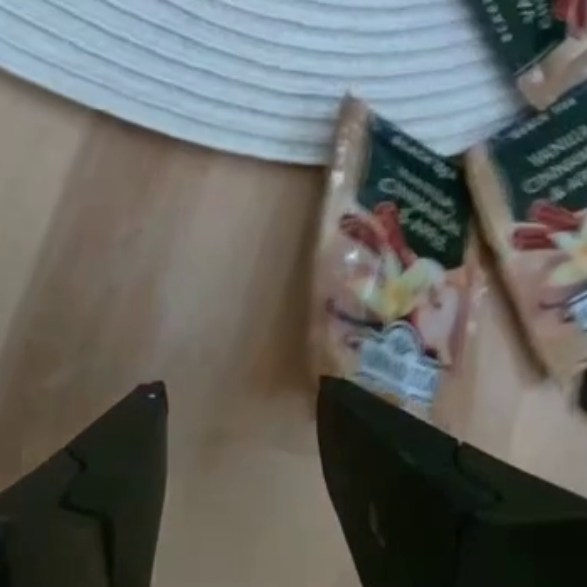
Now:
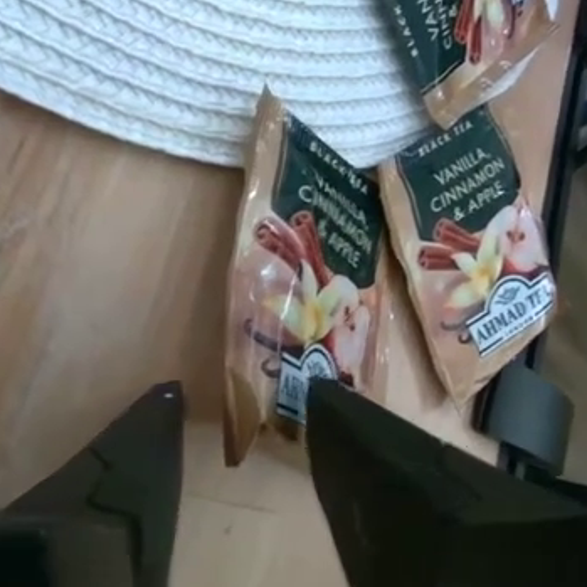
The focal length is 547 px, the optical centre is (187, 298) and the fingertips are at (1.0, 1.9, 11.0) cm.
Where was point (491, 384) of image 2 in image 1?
out of view
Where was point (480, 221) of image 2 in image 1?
[583, 199]
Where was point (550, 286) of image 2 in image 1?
out of view
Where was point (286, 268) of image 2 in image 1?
[369, 253]
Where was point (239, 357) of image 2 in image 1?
[322, 332]
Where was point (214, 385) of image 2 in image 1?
[300, 356]
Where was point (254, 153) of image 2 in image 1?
[338, 152]
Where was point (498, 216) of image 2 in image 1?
out of view
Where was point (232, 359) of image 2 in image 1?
[316, 333]
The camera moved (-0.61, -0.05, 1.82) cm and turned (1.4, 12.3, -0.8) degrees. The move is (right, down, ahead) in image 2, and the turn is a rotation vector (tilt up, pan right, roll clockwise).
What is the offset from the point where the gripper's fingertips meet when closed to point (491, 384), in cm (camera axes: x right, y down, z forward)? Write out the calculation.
Match in image 1: out of view, so can't triangulate
Estimated depth ≈ 16.0 cm
Right of the camera = (x - centre x) * depth / focal length = (491 - 187) * 16.0 / 547 = 8.9 cm
Down from the camera = (y - centre y) * depth / focal length = (384 - 298) * 16.0 / 547 = 2.5 cm
Offset = (right, down, depth) - fingertips = (8.9, 2.5, 16.0) - (1.0, 1.9, 11.0) = (7.9, 0.6, 5.0) cm
Is that point where the fingertips would close? no
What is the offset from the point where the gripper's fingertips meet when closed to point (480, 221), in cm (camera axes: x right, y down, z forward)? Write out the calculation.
Match in image 1: (583, 199)
Lens distortion: small
With the camera's turn undone = (583, 199) rotated by (-1.4, -12.3, 0.8) degrees = (426, 228)
Parallax in x = 426 - 480 = -54 px
Pixels from centre = 426 - 187 = 239 px
Depth = (focal length * move right - pixels from centre * move ahead) / parallax = (547 * (-0.61) - 239 * 1.82) / (-54) = (-333.67 - 434.98) / (-54) = -768.65 / (-54) = 14.2 cm
Right of the camera = (x - centre x) * depth / focal length = (480 - 187) * 14.2 / 547 = 7.6 cm
Down from the camera = (y - centre y) * depth / focal length = (221 - 298) * 14.2 / 547 = -2.0 cm
Offset = (right, down, depth) - fingertips = (7.6, -2.0, 14.2) - (1.0, 1.9, 11.0) = (6.6, -3.9, 3.2) cm
Is that point where the fingertips would close? no
